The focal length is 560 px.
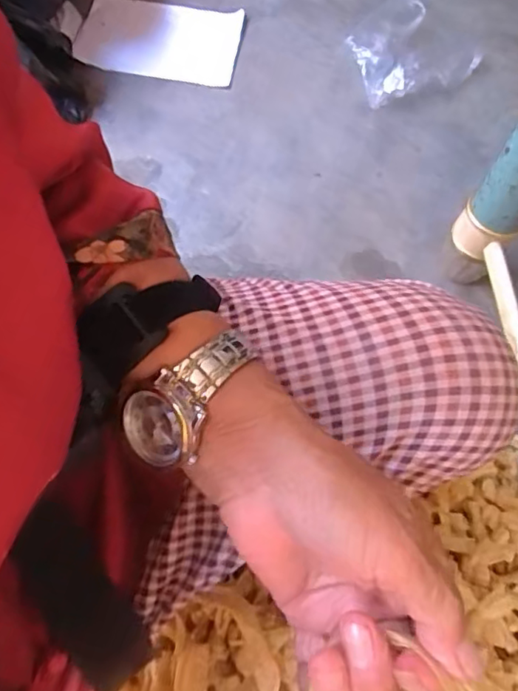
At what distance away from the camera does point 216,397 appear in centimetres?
25.1

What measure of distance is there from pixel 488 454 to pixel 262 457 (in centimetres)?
12.9

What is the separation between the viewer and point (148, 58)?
0.989m

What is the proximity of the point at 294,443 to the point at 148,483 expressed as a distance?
6.08 inches

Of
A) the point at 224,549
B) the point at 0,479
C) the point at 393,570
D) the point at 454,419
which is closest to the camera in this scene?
the point at 0,479

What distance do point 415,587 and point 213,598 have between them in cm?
26.6

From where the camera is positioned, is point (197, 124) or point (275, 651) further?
point (197, 124)

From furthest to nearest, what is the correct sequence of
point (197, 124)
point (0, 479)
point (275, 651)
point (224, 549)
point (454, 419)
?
point (197, 124), point (275, 651), point (224, 549), point (454, 419), point (0, 479)

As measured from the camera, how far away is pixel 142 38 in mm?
984

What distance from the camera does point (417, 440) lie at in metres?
0.289

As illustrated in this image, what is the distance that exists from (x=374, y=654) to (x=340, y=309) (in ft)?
0.494

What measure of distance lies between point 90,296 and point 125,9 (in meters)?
0.961

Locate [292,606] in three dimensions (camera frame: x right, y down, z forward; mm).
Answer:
(16, 110, 273)

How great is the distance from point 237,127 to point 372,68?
28.1 cm

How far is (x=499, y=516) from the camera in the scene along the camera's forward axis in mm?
583

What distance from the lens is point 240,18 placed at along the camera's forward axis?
0.978 meters

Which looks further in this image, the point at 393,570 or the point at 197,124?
the point at 197,124

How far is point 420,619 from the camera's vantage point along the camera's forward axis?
0.758 ft

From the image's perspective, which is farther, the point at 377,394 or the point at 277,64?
the point at 277,64

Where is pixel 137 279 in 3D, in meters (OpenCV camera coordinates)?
(-0.058, -0.033, 0.268)

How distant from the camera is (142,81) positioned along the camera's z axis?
91.6 centimetres

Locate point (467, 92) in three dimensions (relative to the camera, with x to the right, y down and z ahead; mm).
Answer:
(382, -462, 926)

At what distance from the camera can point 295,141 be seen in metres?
0.883
